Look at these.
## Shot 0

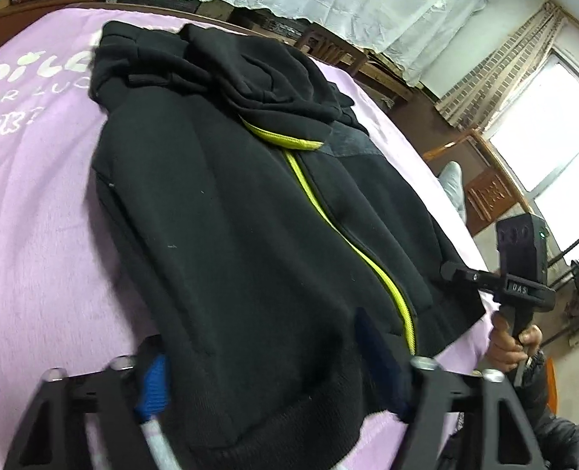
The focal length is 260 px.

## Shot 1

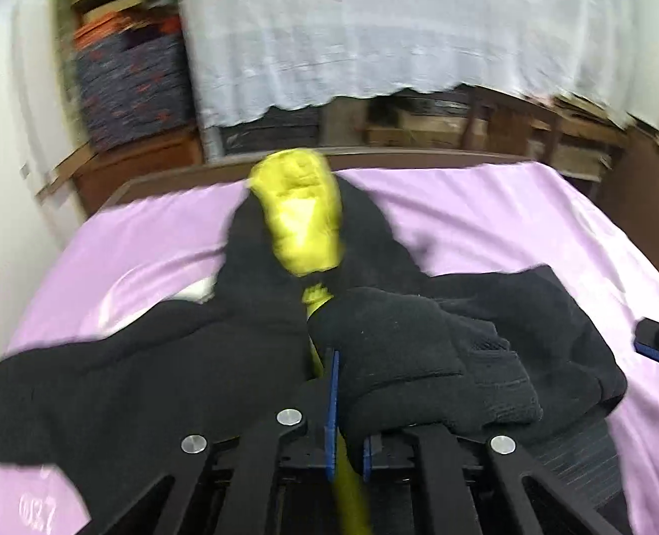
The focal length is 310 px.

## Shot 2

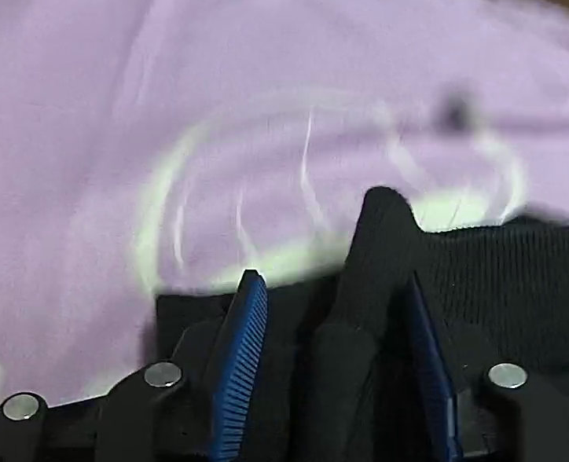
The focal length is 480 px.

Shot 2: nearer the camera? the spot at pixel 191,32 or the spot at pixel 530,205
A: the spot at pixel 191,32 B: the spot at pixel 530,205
B
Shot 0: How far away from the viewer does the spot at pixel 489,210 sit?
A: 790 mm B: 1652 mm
A
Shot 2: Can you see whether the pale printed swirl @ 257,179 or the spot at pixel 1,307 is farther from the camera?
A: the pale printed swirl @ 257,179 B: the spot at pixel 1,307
A
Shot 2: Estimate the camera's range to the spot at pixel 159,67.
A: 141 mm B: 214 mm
B
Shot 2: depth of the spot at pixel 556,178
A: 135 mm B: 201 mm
B
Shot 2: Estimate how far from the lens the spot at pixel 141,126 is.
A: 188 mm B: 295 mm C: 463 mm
A
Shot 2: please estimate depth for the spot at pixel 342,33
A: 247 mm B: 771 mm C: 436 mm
A
